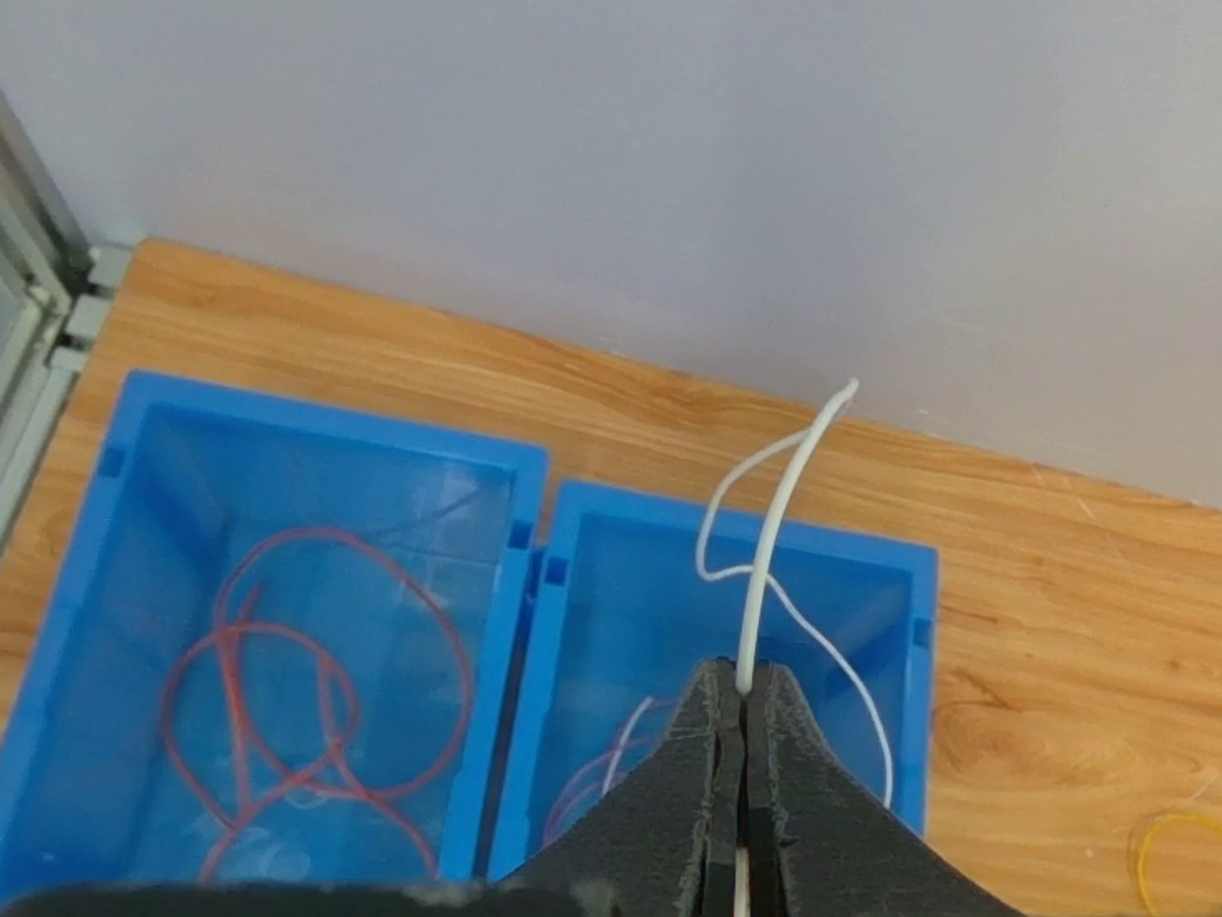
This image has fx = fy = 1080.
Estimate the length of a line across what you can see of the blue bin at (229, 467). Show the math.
True size ≈ 15.0 cm
Edges: (24, 678), (491, 766)
Size in pixels = √((491 − 24)² + (766 − 678)²) = 475 px
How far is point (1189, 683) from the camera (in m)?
0.569
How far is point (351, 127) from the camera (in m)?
0.427
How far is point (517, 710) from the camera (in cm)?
38.3
